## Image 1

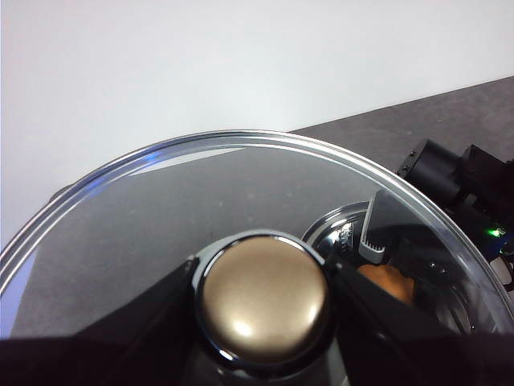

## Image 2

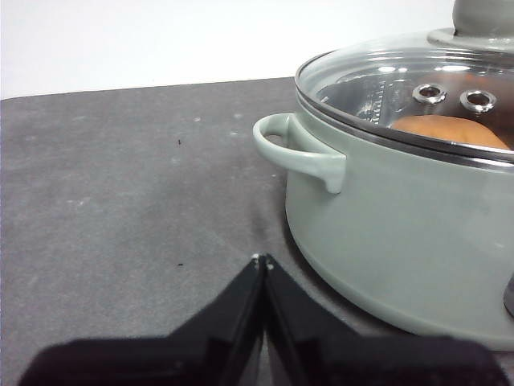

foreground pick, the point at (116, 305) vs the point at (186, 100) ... The point at (116, 305)
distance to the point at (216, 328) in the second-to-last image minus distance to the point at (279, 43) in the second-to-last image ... -66 centimeters
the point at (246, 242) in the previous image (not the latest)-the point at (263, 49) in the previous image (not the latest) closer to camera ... The point at (246, 242) in the previous image (not the latest)
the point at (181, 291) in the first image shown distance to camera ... 10 centimeters
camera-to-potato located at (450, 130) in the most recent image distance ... 27 centimeters
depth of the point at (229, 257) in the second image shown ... 32 centimeters
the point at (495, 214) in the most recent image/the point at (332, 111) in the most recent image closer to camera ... The point at (495, 214) in the most recent image
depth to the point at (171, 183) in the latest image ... 42 centimeters
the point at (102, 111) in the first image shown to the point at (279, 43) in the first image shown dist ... 40 centimeters
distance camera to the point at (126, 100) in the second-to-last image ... 76 centimeters
